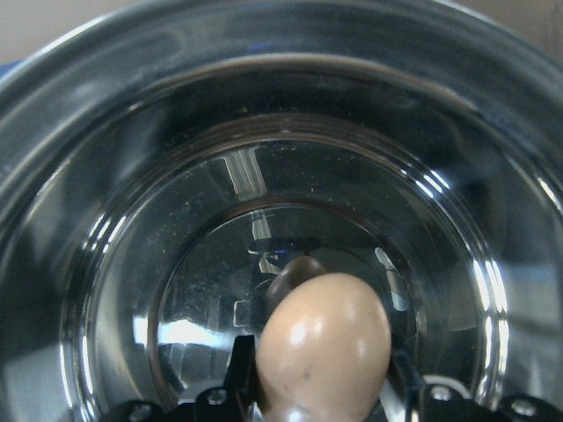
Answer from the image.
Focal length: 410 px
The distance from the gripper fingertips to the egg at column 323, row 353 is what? 3.9 cm
